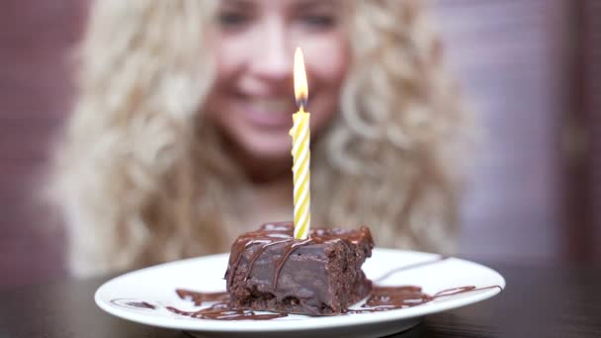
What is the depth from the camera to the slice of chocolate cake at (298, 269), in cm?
57.9
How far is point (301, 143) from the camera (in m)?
0.583
